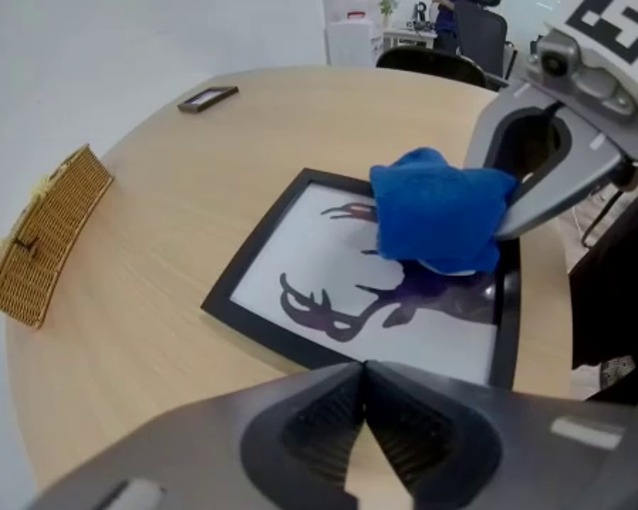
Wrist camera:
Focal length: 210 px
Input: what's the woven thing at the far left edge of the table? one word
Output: Basket
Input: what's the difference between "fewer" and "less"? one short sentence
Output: "Fewer" is generally used for things you can count, and "less" for amounts you can't count individually.
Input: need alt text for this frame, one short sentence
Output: A robot gripper holds a blue cloth over a framed deer picture on a wooden table.
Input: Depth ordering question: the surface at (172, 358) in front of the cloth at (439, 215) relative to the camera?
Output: no
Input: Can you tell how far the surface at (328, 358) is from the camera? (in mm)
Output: 114 millimetres
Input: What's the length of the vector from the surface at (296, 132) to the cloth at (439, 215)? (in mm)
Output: 251 millimetres
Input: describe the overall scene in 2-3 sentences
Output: A light wood table with a rounded edge holds a large black-framed deer silhouette picture, a small dark frame and a wicker basket. A grey gripper on the right is pressing a blue cloth against the picture, while another gripper's jaws show at the bottom. An office area with chairs and a desk is visible in the background.
